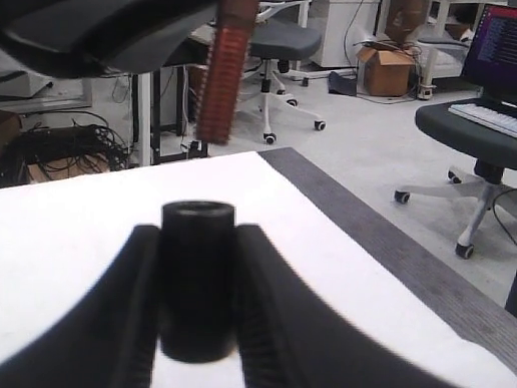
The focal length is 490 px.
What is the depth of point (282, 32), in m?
2.61
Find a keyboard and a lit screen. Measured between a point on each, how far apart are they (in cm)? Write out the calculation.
Keyboard: at (489, 115), depth ≈ 172.2 cm
Lit screen: at (495, 43), depth ≈ 180.2 cm
Gap across the image ≈ 27.3 cm
Depth gap = 180.2 − 172.2 = 8.0 cm
Distance = √(gap across the image² + depth gap²) = √(27.3² + 8.0²) = 28.4 cm
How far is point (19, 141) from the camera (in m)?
2.01
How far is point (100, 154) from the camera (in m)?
1.94
